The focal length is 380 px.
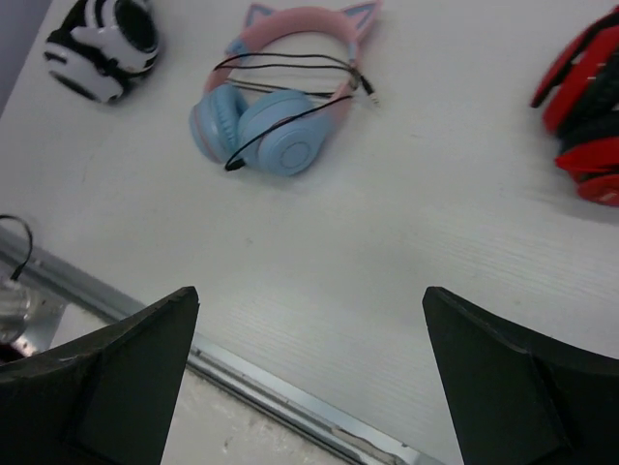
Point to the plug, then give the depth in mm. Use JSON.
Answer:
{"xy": [370, 94], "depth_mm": 400}

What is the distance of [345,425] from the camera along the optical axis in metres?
0.345

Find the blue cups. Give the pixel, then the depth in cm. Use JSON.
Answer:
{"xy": [288, 153], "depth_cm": 36.7}

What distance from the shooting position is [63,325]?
0.485m

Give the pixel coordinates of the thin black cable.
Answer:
(295, 66)

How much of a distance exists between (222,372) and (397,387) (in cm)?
18.0

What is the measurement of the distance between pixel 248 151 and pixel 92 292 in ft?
0.986

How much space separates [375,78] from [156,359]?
0.375m

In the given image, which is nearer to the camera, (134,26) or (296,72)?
(296,72)

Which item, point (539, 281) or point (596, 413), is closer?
point (596, 413)

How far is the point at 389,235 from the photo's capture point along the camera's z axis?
1.200 feet

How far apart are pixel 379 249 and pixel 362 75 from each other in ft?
0.607

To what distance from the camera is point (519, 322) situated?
1.026 feet

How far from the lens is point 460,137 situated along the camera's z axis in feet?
1.182

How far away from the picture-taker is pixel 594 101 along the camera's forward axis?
0.260m

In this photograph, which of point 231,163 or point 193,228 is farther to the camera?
point 193,228

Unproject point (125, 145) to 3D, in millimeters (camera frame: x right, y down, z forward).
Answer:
(-261, -123, 522)

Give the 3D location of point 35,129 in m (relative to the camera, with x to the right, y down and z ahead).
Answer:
(-0.448, -0.170, 0.604)

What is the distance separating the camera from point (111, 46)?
46.4 cm

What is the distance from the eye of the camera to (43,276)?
0.524 m
